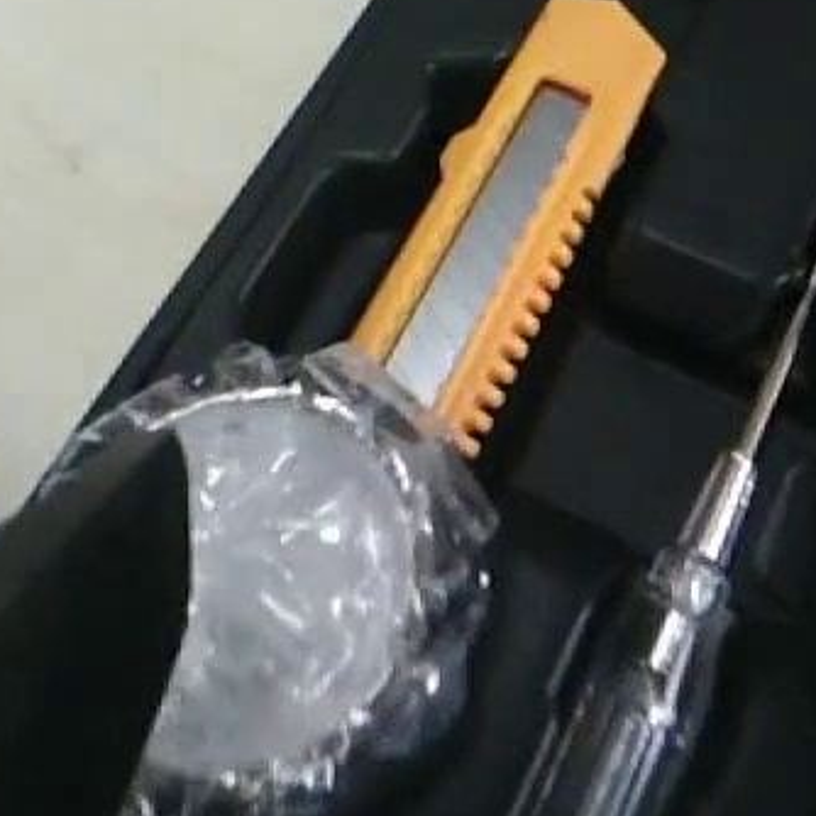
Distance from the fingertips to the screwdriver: 0.048 meters.
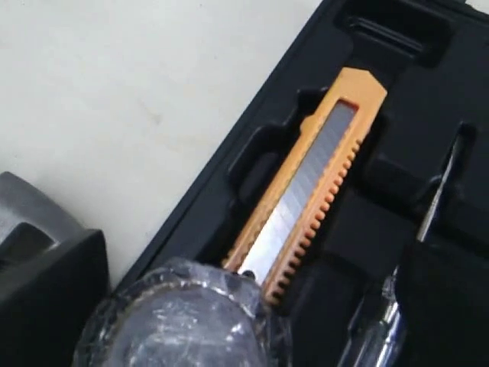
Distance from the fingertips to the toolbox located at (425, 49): 0.157 meters.
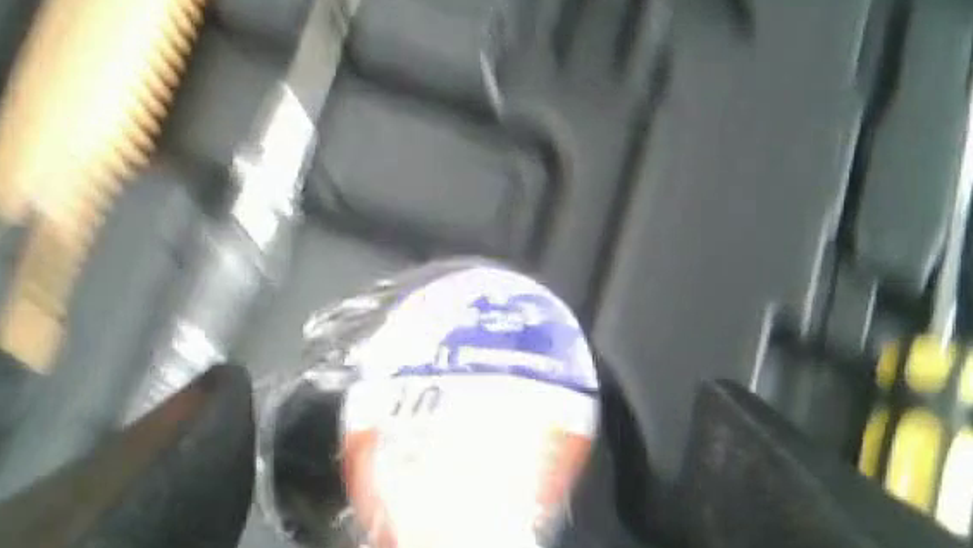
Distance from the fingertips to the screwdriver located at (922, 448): 0.108 meters.
